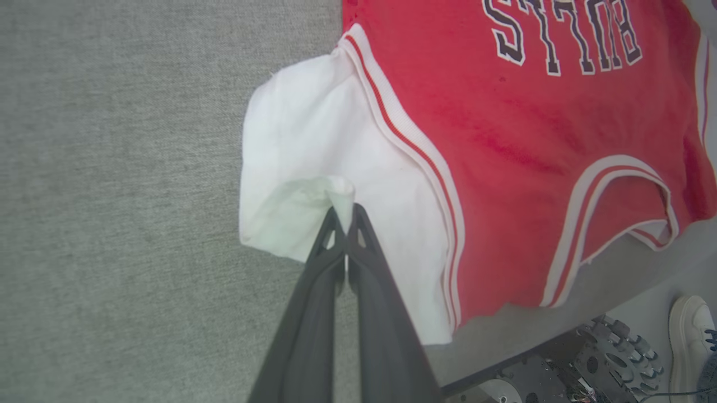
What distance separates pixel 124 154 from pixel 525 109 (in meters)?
0.215

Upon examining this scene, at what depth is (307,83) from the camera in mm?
133

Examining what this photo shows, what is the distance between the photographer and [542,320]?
6.80 inches

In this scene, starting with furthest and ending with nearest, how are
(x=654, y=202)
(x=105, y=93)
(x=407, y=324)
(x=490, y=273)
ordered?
(x=654, y=202), (x=490, y=273), (x=105, y=93), (x=407, y=324)

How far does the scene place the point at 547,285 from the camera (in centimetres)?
16.0

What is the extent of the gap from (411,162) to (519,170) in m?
0.070

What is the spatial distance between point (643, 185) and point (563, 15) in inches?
5.36

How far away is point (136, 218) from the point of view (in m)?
0.117

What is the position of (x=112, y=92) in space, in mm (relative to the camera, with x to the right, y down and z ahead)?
(-109, -45, 118)

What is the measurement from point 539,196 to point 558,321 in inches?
3.48

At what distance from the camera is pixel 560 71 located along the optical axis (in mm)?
180

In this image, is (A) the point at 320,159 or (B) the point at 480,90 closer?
(A) the point at 320,159

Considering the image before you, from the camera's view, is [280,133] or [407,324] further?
[280,133]

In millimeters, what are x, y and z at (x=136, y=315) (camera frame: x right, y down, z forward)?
(-96, 54, 115)

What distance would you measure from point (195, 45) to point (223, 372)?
0.155 m

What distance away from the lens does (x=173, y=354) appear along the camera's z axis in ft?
0.389

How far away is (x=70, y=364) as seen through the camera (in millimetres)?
108

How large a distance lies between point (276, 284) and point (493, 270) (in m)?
0.116

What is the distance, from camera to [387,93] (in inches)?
5.72

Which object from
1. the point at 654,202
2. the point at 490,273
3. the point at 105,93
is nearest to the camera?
the point at 105,93

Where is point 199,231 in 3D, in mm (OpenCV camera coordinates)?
(-71, 18, 123)

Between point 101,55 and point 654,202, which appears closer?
point 101,55

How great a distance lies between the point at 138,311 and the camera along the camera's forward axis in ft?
0.379
